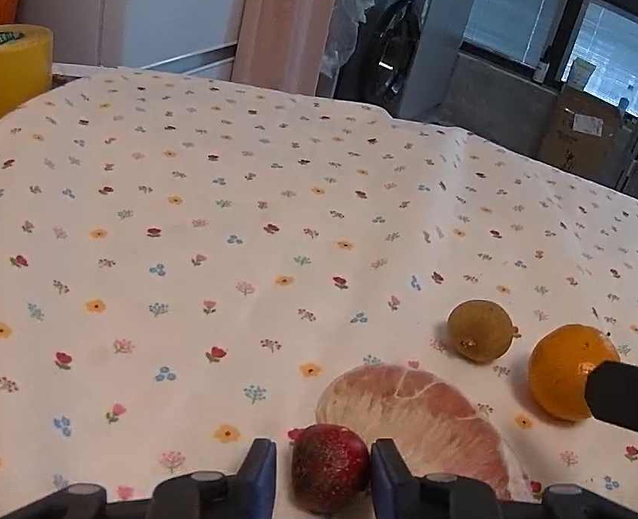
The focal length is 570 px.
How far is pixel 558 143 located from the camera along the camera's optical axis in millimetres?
2270

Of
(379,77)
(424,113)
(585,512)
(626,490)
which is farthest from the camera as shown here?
(424,113)

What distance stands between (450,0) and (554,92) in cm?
69.3

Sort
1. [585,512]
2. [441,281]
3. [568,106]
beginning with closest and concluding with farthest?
1. [585,512]
2. [441,281]
3. [568,106]

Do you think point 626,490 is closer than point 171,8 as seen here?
Yes

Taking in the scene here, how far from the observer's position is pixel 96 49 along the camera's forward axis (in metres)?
0.825

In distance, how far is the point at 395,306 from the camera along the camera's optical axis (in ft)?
0.802

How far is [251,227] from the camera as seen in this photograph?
0.276 meters

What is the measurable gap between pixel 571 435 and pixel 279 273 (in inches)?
5.68

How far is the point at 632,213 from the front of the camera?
1.406ft

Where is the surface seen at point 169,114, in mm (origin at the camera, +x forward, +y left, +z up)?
(370, 102, 101)

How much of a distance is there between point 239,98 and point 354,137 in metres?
0.095

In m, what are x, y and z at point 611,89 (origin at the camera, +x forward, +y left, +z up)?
(2.408, -1.405, 0.862)

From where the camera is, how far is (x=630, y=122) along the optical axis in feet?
7.254

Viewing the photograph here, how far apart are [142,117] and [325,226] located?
0.157 m

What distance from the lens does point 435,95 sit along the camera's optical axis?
8.528ft

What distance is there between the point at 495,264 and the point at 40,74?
0.325 m

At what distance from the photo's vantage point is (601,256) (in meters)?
0.343

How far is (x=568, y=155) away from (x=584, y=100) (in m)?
0.271

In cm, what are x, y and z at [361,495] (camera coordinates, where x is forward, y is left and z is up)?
(16.6, -1.3, -7.4)

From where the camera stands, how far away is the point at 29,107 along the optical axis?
306 millimetres

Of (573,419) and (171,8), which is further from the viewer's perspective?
(171,8)

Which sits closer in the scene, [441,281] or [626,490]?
[626,490]
